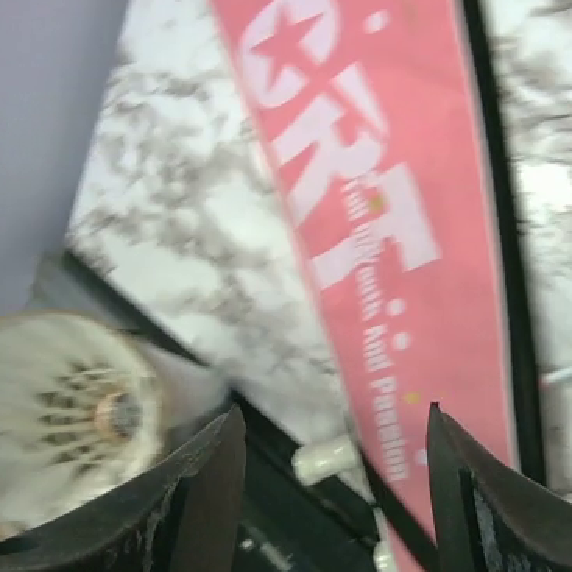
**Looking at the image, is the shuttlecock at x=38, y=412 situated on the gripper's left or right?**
left

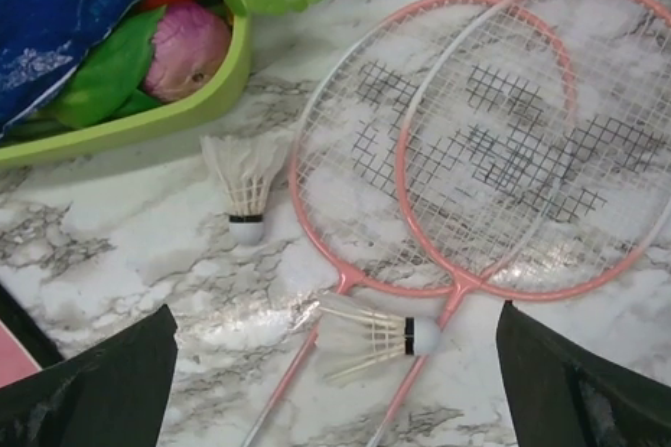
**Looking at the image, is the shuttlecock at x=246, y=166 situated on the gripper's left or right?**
left

